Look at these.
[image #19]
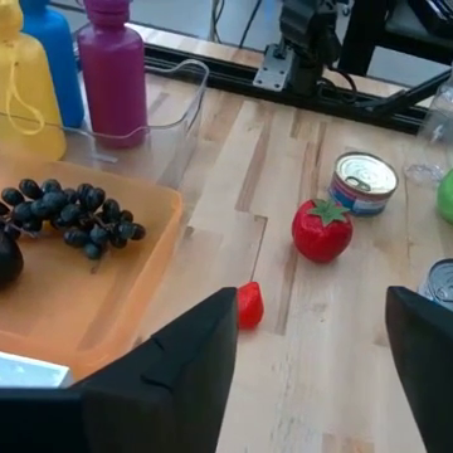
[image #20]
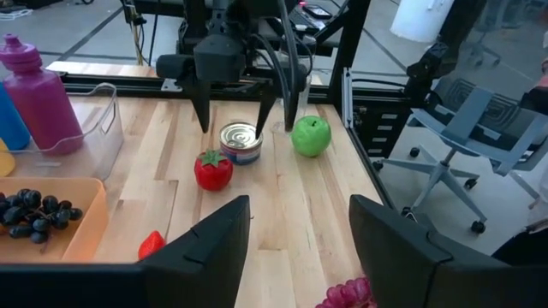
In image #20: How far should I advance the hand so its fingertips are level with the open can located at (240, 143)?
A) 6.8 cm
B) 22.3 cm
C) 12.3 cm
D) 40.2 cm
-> D) 40.2 cm
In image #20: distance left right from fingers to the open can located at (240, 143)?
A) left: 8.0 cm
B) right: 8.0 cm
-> A) left: 8.0 cm
